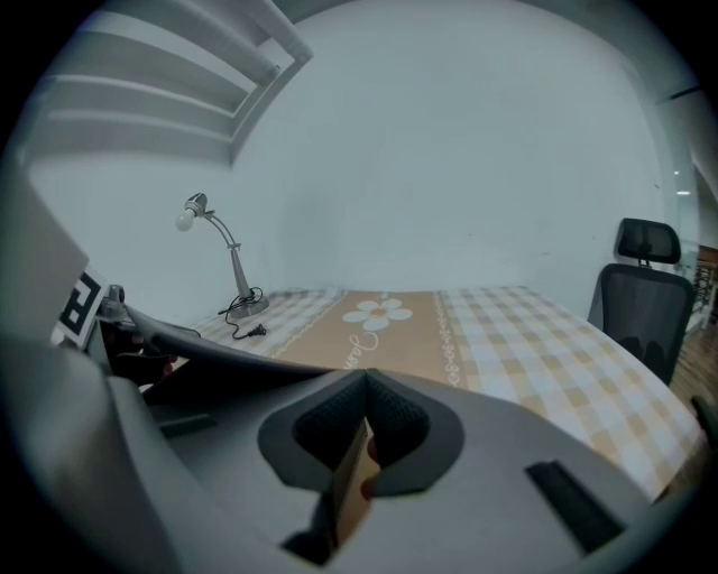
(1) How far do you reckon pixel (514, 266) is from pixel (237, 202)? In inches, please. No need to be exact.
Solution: 48 inches or so.
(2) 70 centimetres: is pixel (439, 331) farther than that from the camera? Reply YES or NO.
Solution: NO.
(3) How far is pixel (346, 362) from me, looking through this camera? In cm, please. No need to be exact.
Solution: Depth: 26 centimetres.
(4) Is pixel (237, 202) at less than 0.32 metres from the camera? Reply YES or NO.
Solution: NO.
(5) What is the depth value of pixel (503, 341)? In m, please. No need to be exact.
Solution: I'd say 0.24 metres.
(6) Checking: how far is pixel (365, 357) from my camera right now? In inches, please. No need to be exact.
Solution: Looks like 11 inches.
